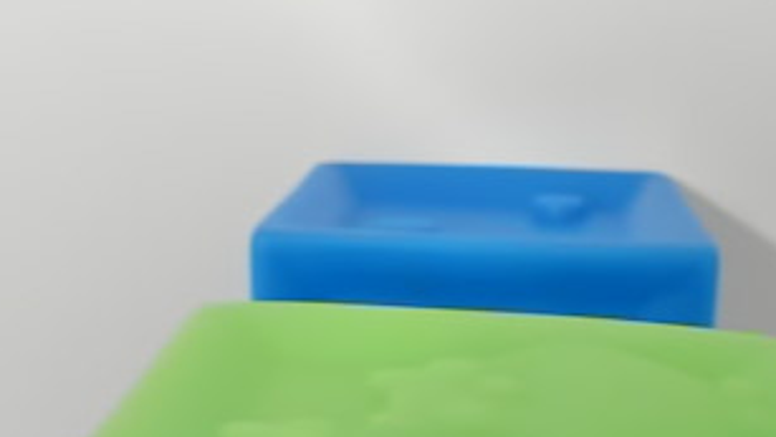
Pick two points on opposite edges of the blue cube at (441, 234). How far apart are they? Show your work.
Real span ≈ 5.3 cm
Edge pixels: (259, 224), (716, 251)
Apparent span = √((716 − 259)² + (251 − 224)²) = 458 px
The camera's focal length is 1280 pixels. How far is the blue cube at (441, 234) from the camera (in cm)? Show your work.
Distance from the camera = focal length × real span / apparent span = 1280 × 5.3 / 458 = 14.8 cm
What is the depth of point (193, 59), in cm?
19.0
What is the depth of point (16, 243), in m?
0.198
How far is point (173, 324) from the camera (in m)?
0.202
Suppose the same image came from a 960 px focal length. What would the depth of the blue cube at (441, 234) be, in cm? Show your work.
Distance from the camera = focal length × real span / apparent span = 960 × 5.3 / 458 = 11.1 cm
